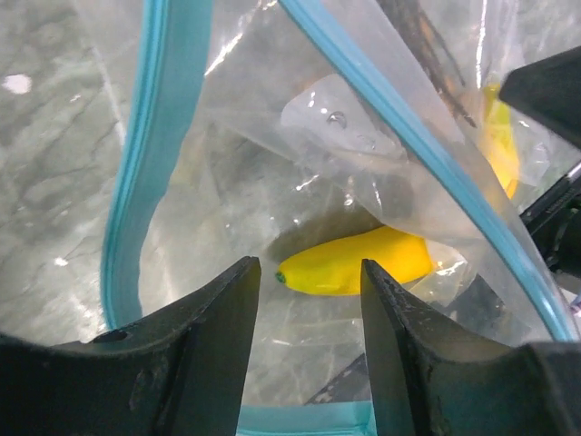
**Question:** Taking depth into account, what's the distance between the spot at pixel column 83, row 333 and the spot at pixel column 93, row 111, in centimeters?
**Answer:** ~9.7 centimeters

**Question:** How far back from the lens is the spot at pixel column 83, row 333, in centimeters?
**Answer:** ~18.1 centimeters

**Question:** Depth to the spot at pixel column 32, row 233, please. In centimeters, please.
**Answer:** ~16.1 centimeters

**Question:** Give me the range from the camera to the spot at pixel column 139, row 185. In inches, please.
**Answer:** ~6.5 inches

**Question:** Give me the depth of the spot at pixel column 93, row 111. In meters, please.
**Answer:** ~0.156 meters

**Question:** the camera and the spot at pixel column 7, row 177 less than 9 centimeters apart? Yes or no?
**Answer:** No

